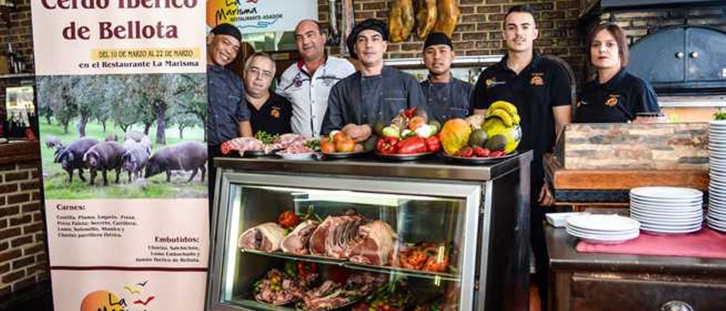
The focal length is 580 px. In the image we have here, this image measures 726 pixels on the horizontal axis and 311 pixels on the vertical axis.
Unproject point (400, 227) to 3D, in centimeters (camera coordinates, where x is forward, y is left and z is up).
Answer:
(245, -16, -30)

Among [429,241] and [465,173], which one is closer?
[465,173]

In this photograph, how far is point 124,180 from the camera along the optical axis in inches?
114

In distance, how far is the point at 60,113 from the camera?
2861 mm

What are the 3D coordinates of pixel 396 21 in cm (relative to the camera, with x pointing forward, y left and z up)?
(529, -30, 121)

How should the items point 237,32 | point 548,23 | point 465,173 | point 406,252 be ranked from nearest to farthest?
point 465,173, point 406,252, point 237,32, point 548,23

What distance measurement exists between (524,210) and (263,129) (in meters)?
1.82

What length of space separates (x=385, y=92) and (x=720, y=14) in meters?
3.17

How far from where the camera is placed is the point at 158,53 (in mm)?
2812

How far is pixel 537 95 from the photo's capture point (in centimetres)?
342

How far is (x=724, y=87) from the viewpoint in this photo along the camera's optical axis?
4.66 meters

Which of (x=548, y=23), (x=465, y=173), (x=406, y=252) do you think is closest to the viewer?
(x=465, y=173)

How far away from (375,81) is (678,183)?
170 centimetres

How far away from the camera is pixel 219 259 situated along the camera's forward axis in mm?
2576

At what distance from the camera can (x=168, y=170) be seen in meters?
2.88

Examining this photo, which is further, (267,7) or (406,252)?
(267,7)

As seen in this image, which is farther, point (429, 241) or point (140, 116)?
point (140, 116)

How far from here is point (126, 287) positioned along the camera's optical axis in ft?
9.52

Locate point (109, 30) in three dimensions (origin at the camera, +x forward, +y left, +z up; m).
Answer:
(2.81, 1.22, 0.60)

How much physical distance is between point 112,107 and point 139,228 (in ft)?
2.00

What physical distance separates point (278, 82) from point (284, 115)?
174cm

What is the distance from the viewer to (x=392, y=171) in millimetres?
2139

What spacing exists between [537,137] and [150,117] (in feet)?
7.04
